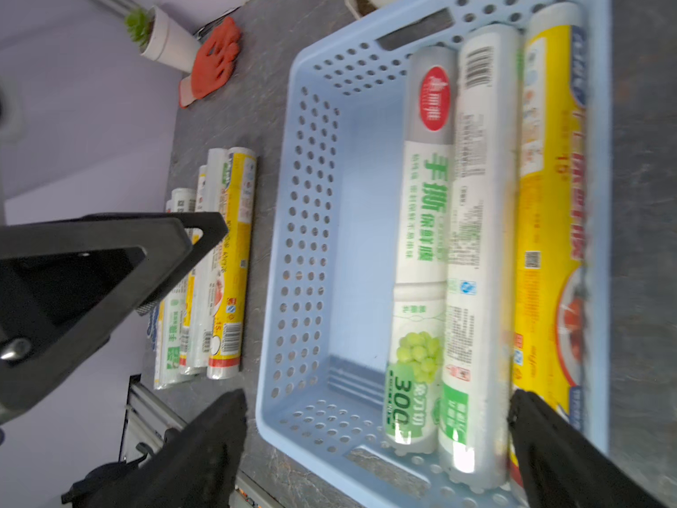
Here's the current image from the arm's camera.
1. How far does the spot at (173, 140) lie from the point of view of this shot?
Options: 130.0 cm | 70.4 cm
70.4 cm
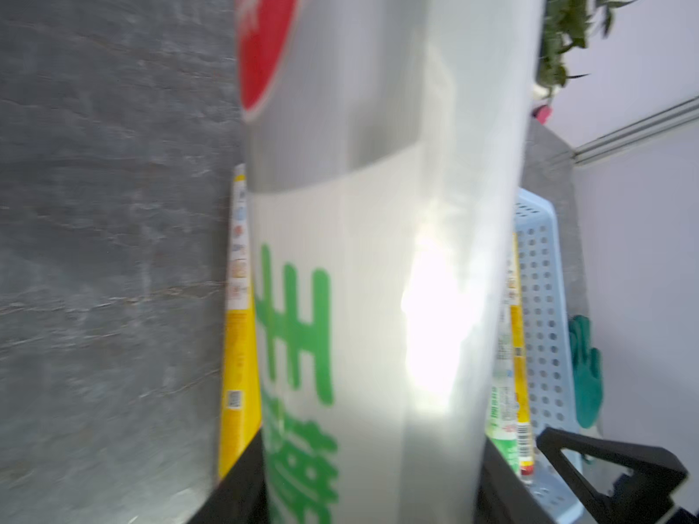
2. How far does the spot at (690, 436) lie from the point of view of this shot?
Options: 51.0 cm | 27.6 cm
51.0 cm
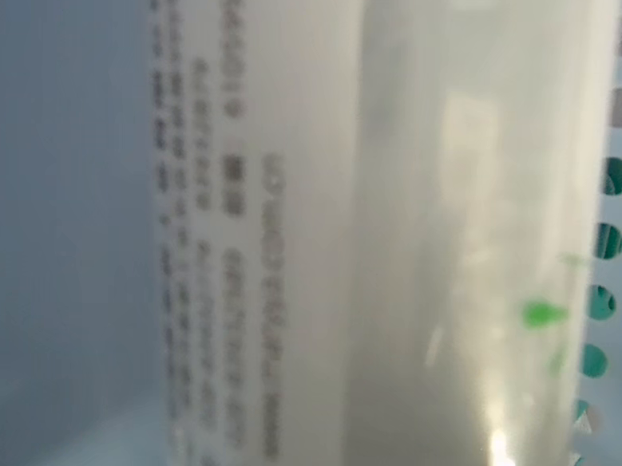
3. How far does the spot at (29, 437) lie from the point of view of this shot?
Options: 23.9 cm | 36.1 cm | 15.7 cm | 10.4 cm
10.4 cm
